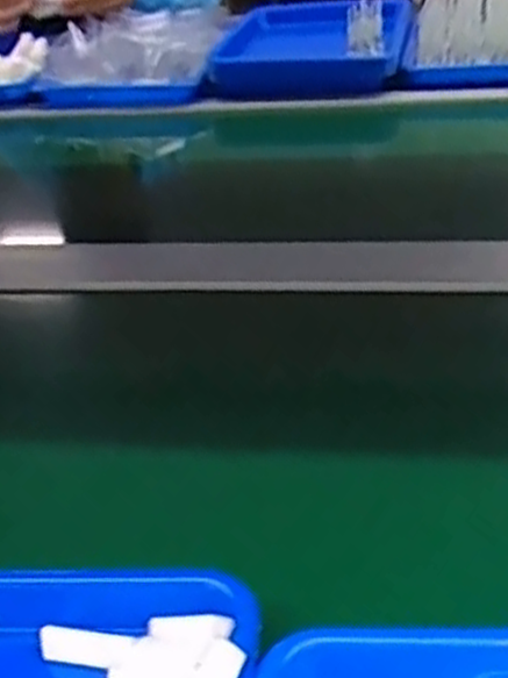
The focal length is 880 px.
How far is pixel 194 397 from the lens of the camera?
188.8 cm

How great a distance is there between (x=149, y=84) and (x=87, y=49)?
0.102 metres

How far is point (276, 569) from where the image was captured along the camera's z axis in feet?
1.976

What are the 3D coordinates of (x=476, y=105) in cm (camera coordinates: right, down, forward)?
(30.8, -32.3, 125.3)

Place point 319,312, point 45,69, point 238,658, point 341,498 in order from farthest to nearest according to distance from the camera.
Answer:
point 319,312 > point 45,69 > point 341,498 > point 238,658

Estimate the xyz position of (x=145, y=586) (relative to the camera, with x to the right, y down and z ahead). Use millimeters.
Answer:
(-55, 125, 440)

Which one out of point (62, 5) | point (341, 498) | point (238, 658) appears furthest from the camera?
point (62, 5)

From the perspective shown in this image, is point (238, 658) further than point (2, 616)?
No

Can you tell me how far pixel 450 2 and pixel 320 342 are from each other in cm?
69.8

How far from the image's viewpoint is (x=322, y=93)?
4.060 feet

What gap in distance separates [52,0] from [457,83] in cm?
69.5

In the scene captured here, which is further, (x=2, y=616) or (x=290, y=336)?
(x=290, y=336)

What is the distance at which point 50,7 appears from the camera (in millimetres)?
1473

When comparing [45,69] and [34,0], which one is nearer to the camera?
[45,69]

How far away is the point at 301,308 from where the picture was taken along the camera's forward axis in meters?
1.697

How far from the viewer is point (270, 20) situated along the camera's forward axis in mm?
1404

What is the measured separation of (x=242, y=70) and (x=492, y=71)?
0.322 metres

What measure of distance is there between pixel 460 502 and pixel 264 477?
0.452 ft

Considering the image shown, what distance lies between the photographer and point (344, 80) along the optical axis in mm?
1209

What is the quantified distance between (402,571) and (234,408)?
128.0cm

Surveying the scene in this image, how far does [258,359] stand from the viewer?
5.748 feet

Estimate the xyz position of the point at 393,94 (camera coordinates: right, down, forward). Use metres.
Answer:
(0.190, -0.332, 1.232)

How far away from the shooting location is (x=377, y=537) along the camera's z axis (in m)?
0.601
